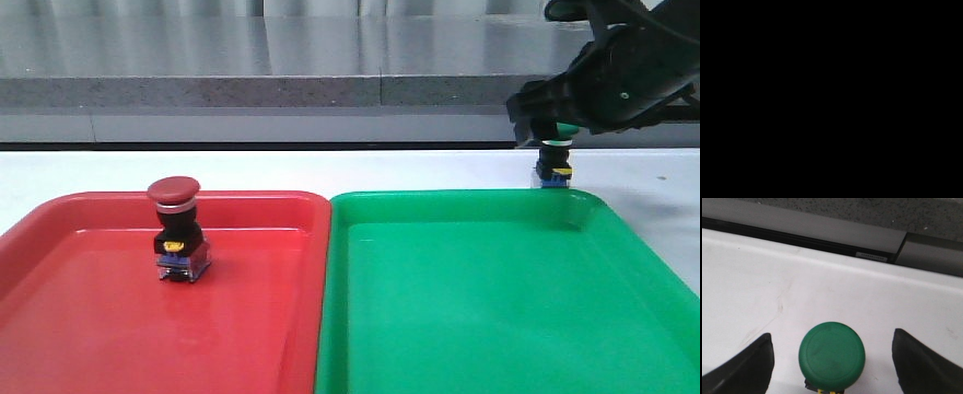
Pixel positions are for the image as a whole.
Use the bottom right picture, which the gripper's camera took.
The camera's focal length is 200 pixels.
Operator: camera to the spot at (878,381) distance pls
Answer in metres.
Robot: 0.179
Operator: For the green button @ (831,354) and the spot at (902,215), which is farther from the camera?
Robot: spot at (902,215)
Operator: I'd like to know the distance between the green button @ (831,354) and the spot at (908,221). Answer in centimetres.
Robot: 13.9
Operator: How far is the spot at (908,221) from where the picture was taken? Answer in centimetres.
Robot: 18.3
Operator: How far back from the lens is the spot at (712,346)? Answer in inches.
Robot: 7.4
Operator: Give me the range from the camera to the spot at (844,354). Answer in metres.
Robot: 0.114
